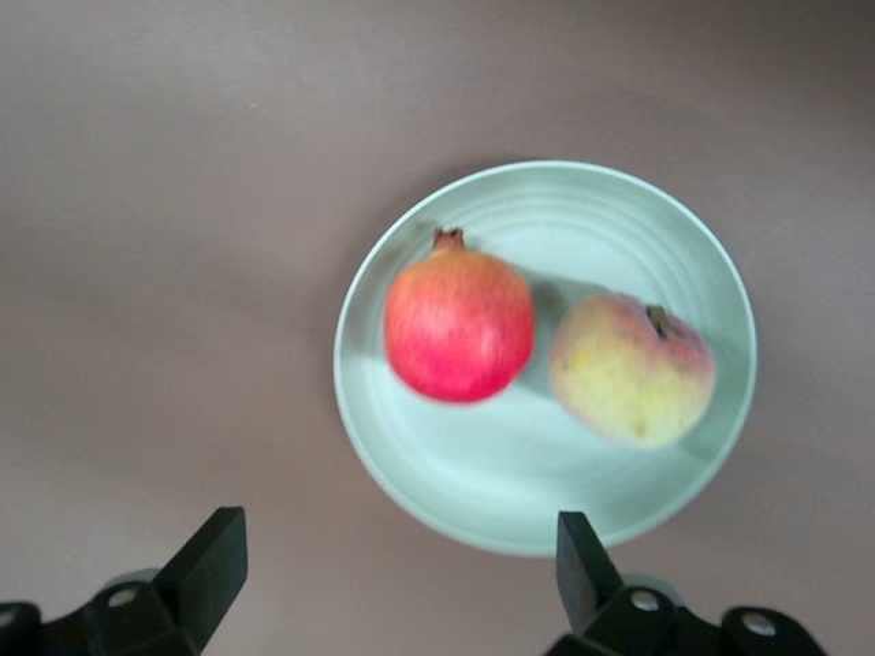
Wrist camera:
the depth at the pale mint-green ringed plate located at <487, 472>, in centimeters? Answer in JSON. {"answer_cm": 32.6}
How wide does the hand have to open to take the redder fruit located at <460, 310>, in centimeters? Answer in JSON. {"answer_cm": 7.5}
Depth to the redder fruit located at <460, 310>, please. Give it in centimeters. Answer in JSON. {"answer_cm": 24.0}
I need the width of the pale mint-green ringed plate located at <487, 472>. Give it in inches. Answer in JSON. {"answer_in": 8.9}
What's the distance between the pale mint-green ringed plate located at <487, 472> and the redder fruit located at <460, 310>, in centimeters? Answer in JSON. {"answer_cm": 13.0}
